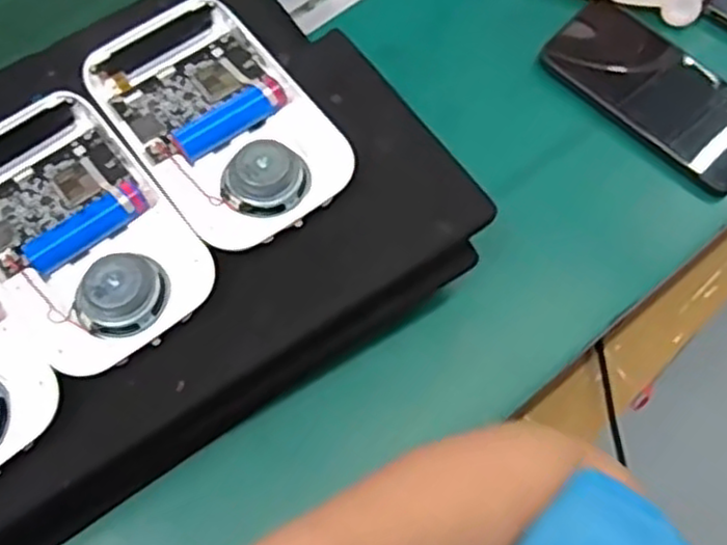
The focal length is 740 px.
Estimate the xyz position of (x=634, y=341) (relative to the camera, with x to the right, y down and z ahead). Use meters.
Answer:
(0.236, 0.061, 0.663)

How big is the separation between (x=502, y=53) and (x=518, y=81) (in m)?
0.03

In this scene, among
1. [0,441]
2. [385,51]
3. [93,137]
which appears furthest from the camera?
[385,51]

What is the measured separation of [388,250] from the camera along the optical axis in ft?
1.27

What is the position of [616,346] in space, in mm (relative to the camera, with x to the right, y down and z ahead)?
(220, 66, 662)

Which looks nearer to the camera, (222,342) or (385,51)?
(222,342)

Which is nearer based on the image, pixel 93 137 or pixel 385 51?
pixel 93 137

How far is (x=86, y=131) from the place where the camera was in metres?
0.41

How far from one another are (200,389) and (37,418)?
7.7 centimetres

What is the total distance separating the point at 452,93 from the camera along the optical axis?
1.733 ft

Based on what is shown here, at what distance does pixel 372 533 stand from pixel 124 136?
25.8 centimetres

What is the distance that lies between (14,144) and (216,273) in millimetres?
140

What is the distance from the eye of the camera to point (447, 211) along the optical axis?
394 millimetres

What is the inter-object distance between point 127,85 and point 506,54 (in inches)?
10.92

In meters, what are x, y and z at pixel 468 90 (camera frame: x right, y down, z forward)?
(0.073, -0.128, 0.534)

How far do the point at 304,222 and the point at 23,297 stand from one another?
148 mm

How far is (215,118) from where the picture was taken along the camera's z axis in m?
0.40

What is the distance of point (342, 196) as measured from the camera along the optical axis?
0.39 metres

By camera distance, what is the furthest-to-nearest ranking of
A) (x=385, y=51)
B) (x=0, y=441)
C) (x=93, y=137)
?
1. (x=385, y=51)
2. (x=93, y=137)
3. (x=0, y=441)

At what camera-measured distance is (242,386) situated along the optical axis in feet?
1.26

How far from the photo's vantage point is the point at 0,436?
13.04 inches

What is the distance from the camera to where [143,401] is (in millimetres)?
355

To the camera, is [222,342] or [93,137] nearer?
[222,342]
